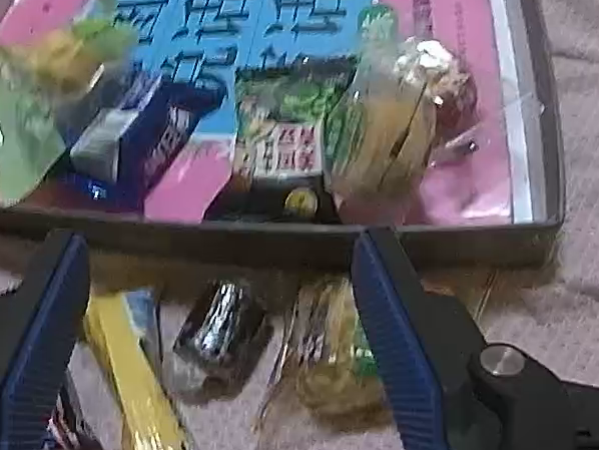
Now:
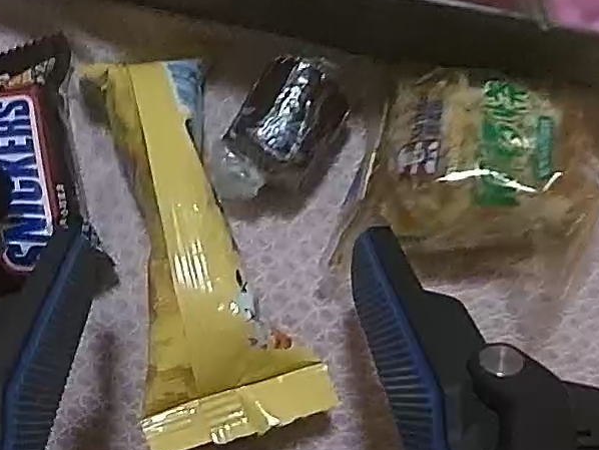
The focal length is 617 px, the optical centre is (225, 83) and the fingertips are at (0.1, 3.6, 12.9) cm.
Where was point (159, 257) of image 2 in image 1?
[127, 438]
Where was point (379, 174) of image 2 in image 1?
[289, 361]
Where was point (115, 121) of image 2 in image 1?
[91, 341]
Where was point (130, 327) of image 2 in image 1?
out of view
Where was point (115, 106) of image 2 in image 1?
[89, 331]
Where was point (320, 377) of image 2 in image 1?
out of view
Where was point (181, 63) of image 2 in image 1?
[136, 293]
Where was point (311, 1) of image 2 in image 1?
[229, 237]
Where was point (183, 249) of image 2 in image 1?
[142, 431]
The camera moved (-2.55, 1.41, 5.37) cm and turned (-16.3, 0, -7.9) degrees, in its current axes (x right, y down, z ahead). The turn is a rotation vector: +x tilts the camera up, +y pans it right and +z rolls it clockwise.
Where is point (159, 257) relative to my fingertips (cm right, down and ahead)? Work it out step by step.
Match in image 1: (127, 438)
Lens distortion: too large to triangulate
Depth: about 12.6 cm
Right of the camera: about -1.4 cm
Down from the camera: about 3.7 cm
Offset = (right, down, depth) - fingertips = (-1.4, 3.7, 12.6) - (0.1, 3.6, 12.9) = (-1.5, 0.1, -0.3) cm
Between the fingers? yes
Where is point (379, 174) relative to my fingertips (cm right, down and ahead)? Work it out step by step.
Match in image 1: (289, 361)
Lens distortion: significant, but it mostly cancels in the depth
Without the rotation = (289, 361) rotated by (16.3, 0, 7.9) degrees = (260, 175)
Disparity in x = 260 - 379 = -119 px
Pixels from centre = 260 - 225 = 35 px
Depth = (focal length * move right - pixels from centre * move ahead) / disparity = (617 * (-2.55) - 35 * 5.37) / (-119) = (-1573.35 - 187.95) / (-119) = -1761.3 / (-119) = 14.8 cm
Right of the camera: about 3.8 cm
Down from the camera: about 2.3 cm
Offset = (right, down, depth) - fingertips = (3.8, 2.3, 14.8) - (0.1, 3.6, 12.9) = (3.7, -1.3, 1.9) cm
Between the fingers? no
